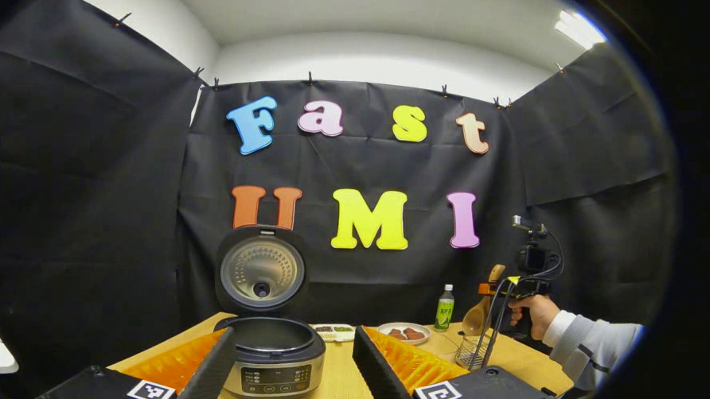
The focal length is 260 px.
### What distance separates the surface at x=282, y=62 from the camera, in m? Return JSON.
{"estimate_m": 1.70}

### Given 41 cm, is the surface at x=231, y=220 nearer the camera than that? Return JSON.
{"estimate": false}

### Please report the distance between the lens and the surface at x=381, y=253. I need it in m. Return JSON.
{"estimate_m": 1.07}

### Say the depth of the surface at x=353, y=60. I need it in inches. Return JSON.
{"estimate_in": 68}

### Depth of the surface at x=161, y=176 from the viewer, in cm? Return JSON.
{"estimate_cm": 84}

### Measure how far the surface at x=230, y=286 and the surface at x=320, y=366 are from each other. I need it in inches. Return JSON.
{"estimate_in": 11}

